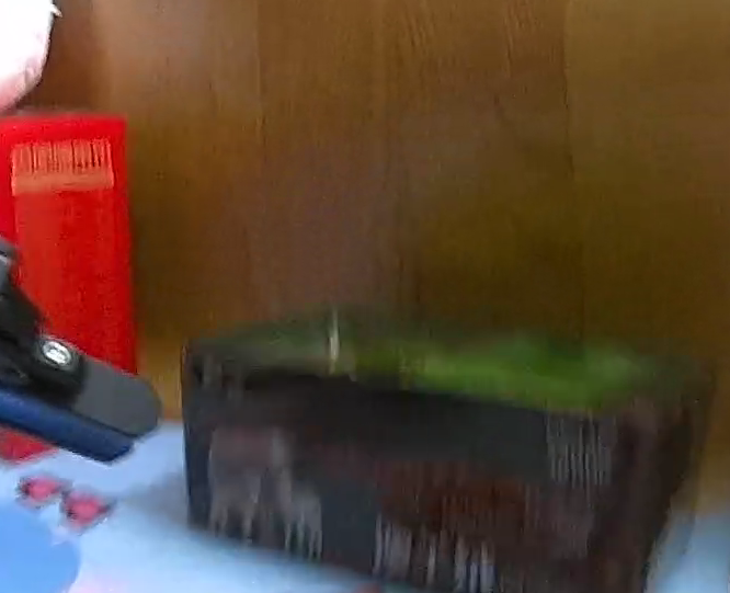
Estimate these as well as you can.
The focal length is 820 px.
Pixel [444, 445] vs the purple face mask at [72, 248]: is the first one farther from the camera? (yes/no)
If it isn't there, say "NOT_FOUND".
NOT_FOUND
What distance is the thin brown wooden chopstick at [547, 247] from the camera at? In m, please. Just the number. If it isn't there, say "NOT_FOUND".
NOT_FOUND
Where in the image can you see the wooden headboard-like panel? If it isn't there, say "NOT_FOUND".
[407, 52]
